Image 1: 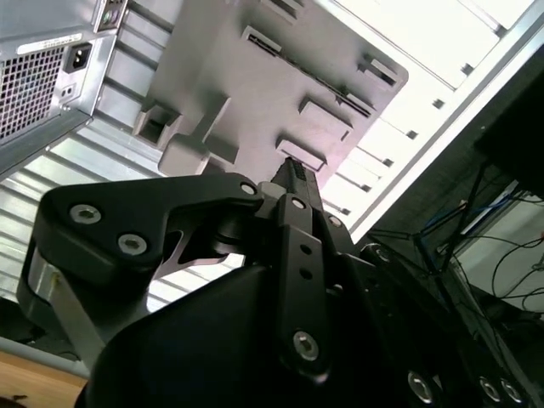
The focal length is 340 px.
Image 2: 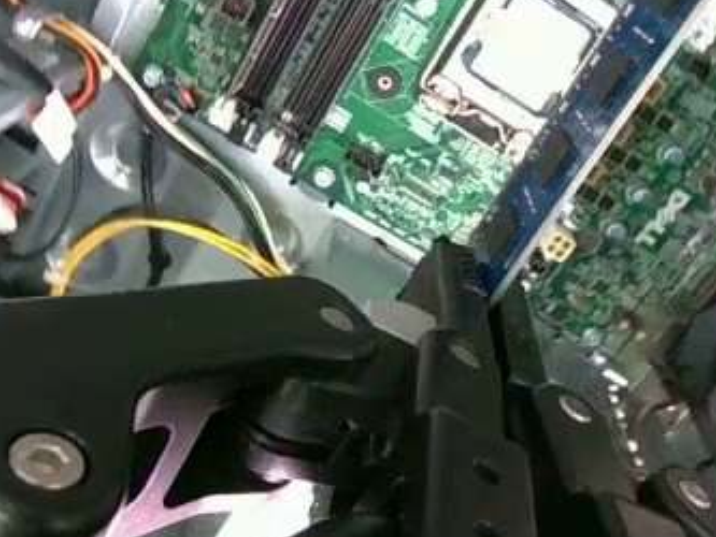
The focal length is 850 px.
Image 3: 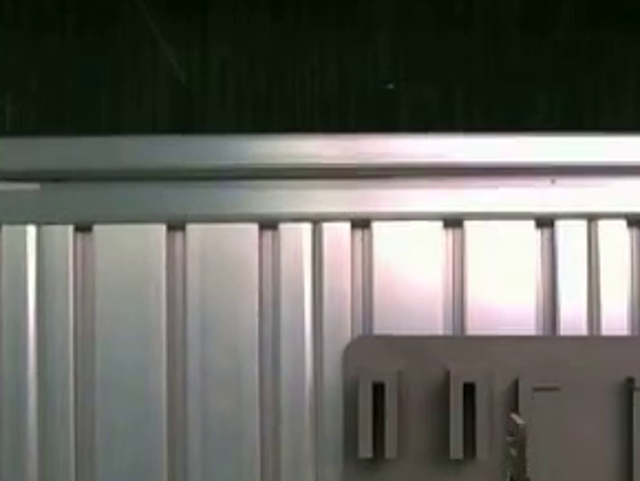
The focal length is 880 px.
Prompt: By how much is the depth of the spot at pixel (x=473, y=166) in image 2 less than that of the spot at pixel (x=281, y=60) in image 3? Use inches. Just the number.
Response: 35.4

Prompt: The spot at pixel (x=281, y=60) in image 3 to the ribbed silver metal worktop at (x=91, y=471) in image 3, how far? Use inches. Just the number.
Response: 36.0

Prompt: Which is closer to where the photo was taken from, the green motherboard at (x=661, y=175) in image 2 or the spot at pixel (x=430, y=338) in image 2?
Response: spot at pixel (x=430, y=338) in image 2

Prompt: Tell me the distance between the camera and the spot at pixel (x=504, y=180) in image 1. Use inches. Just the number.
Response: 46.3

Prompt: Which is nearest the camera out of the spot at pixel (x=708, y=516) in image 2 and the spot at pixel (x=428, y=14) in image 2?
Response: spot at pixel (x=708, y=516) in image 2

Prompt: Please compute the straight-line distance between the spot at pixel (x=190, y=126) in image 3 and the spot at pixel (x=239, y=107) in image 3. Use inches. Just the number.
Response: 2.8

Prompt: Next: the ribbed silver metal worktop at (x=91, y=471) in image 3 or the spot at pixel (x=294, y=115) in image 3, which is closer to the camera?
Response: ribbed silver metal worktop at (x=91, y=471) in image 3

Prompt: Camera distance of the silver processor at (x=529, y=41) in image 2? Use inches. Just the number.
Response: 12.1

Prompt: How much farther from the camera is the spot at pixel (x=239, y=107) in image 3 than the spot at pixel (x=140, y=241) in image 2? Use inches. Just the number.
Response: 34.2

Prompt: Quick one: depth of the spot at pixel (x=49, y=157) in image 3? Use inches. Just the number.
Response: 15.9

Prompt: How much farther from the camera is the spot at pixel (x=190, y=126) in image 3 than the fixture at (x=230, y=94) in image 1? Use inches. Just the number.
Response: 35.2

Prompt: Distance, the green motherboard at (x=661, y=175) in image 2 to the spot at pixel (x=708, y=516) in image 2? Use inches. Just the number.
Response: 9.5

